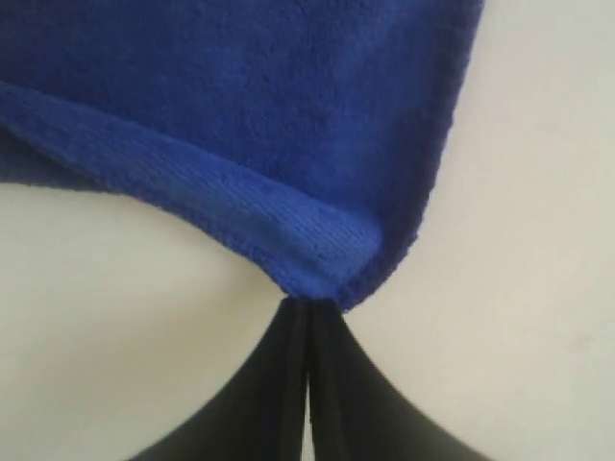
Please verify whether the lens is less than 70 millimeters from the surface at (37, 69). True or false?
False
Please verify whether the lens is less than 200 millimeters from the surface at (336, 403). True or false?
True
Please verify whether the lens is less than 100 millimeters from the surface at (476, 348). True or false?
False
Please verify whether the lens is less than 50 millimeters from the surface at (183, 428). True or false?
False
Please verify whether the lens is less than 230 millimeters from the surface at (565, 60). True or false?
True
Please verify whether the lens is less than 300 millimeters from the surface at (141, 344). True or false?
True
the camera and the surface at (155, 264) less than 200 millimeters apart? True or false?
True
